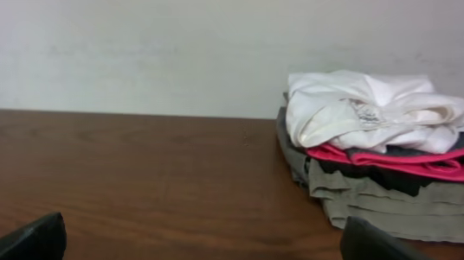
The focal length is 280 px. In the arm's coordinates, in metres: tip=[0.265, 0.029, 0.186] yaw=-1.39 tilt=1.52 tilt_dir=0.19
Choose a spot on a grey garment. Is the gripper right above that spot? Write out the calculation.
Grey garment: at (440, 215)
Going straight down, the gripper lands: below the image
Gap right in the image ≈ 0.254 m
Gap up in the image ≈ 0.171 m
Image right, in the arm's axes = (cos(yaw), sin(yaw)) = (cos(-1.39), sin(-1.39)) = (0.180, -0.984)
Image up, in the arm's axes = (-sin(yaw), cos(yaw)) = (0.984, 0.180)
Move = gap right × image right + gap up × image up = 0.254 × (0.180, -0.984) + 0.171 × (0.984, 0.180) = (0.214, -0.219) m
Target = tip + move = (0.265, 0.029) + (0.214, -0.219) = (0.479, -0.190) m
Length of the move = √(0.214² + (-0.219)²) = 0.306 m
Lined up (within 0.02 m)? 0.306 ≥ 0.02, so no
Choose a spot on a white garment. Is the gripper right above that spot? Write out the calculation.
White garment: at (355, 110)
Going straight down, the gripper lands: below the image
Gap right in the image ≈ 0.193 m
Gap up in the image ≈ 0.277 m
Image right, in the arm's axes = (cos(yaw), sin(yaw)) = (cos(-1.39), sin(-1.39)) = (0.180, -0.984)
Image up, in the arm's axes = (-sin(yaw), cos(yaw)) = (0.984, 0.180)
Move = gap right × image right + gap up × image up = 0.193 × (0.180, -0.984) + 0.277 × (0.984, 0.180) = (0.307, -0.140) m
Target = tip + move = (0.265, 0.029) + (0.307, -0.140) = (0.572, -0.111) m
Length of the move = √(0.307² + (-0.140)²) = 0.337 m
Lined up (within 0.02 m)? 0.337 ≥ 0.02, so no
